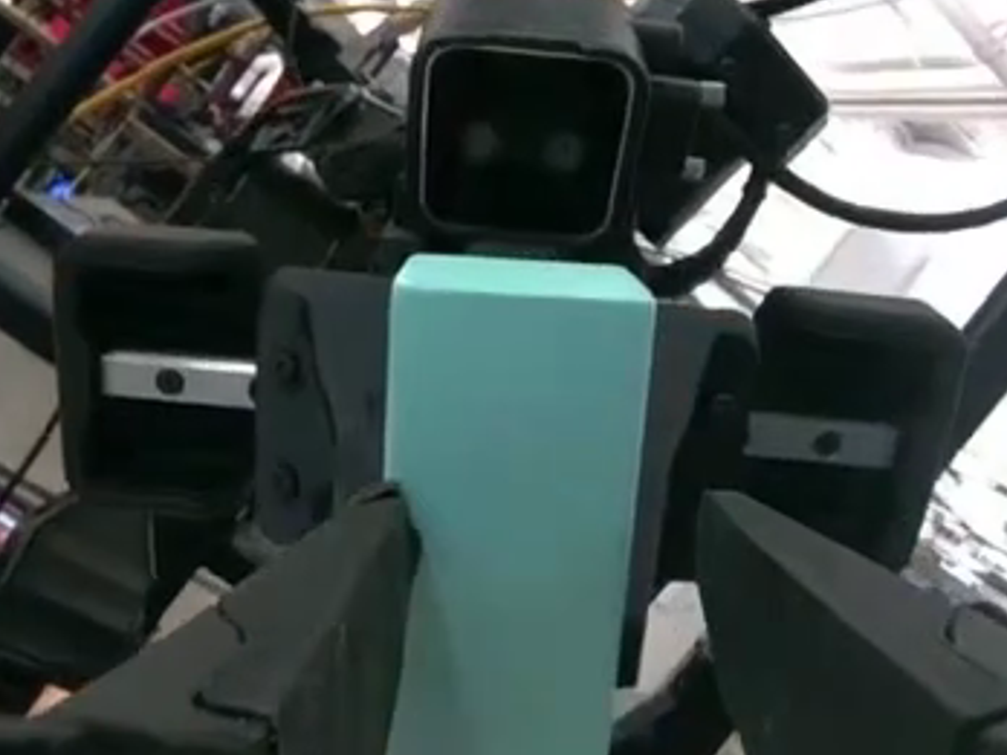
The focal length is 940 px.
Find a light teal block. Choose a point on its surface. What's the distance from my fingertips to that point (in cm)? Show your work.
Where the fingertips would meet: at (558, 528), depth ≈ 11.0 cm
Light teal block: at (525, 337), depth ≈ 9.8 cm
Forward = object depth - fingertip depth = 9.8 - 11.0 = -1.2 cm
Right of the fingertips ≈ -0.4 cm
Down from the fingertips ≈ -2.2 cm
Distance = √(forward² + right² + down²) = √((-1.2)² + (-0.4)² + (-2.2)²) = 2.5 cm
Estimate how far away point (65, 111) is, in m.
0.897
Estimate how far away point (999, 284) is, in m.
0.510
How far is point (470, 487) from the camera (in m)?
0.103
